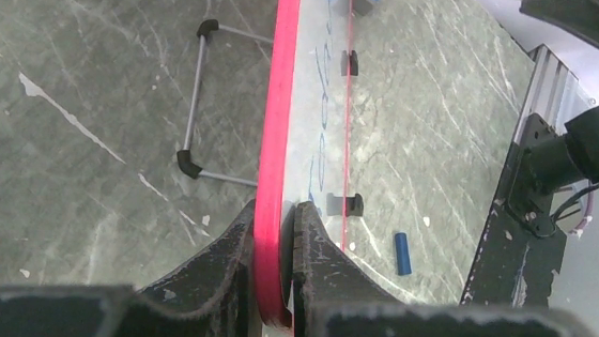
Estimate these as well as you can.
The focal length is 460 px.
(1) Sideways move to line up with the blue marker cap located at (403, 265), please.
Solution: right 10.5 cm
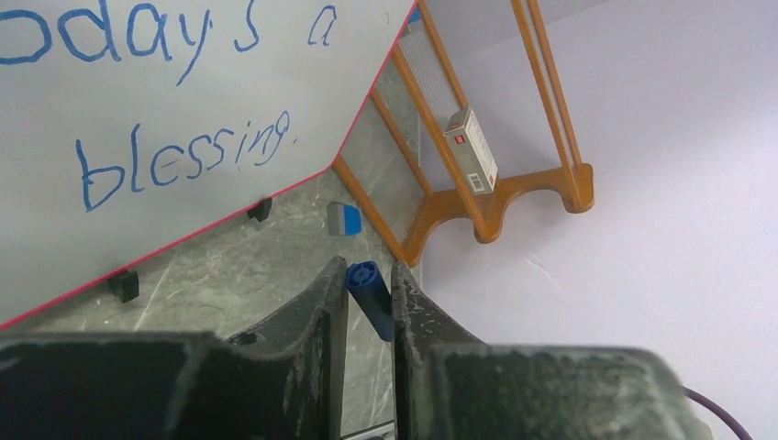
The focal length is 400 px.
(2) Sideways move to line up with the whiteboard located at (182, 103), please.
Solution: left 12.4 cm
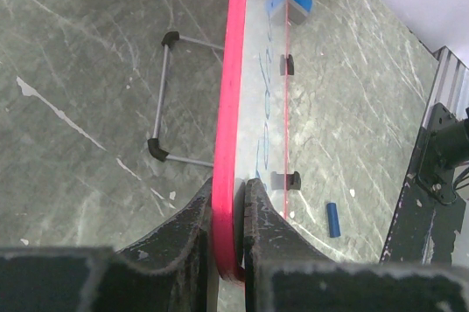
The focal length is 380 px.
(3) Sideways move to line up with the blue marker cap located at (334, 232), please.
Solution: right 10.5 cm
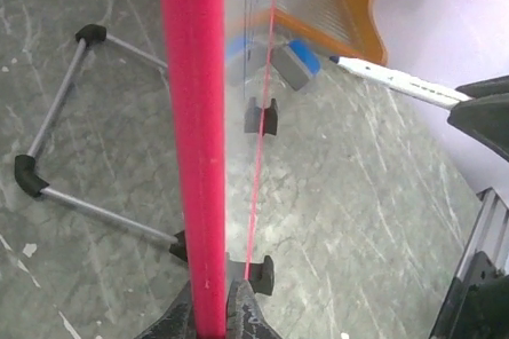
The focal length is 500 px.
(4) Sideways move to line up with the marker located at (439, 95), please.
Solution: right 10.7 cm
